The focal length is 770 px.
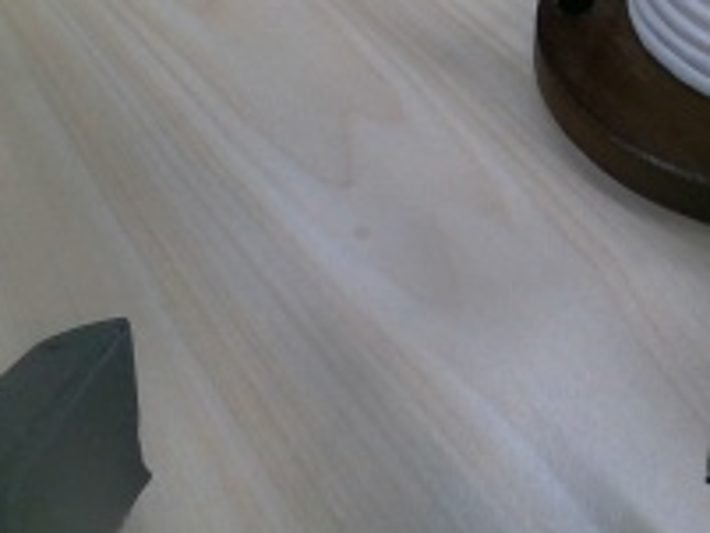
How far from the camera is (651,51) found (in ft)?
0.55

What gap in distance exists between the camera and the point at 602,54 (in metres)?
0.17

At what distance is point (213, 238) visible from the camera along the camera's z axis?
0.564ft

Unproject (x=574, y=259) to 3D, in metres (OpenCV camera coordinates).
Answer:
(0.044, -0.001, 0.156)

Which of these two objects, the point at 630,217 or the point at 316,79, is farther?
the point at 316,79

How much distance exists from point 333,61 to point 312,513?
11.9cm

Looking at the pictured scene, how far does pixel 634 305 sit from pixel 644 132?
37mm

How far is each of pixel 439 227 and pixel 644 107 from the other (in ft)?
0.16

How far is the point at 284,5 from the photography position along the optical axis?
0.22 meters

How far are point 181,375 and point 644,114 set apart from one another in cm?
10.9

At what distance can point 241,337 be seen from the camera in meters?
0.15

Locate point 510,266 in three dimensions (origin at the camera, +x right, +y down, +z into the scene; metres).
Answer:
(0.032, 0.000, 0.157)

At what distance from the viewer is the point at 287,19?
0.21m

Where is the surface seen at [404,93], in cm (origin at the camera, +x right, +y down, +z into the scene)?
(1.2, -4.2, 19.1)

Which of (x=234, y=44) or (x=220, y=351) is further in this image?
(x=234, y=44)

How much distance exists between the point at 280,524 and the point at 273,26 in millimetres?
138

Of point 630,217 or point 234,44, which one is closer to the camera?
point 630,217

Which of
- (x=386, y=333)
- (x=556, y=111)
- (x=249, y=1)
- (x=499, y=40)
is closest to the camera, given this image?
(x=386, y=333)

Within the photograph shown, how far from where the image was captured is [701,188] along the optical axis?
150mm

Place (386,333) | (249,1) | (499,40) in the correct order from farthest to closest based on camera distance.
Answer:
(249,1) > (499,40) > (386,333)

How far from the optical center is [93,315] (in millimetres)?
163

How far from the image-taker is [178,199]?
0.18 meters

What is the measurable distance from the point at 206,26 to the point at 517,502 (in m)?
0.16
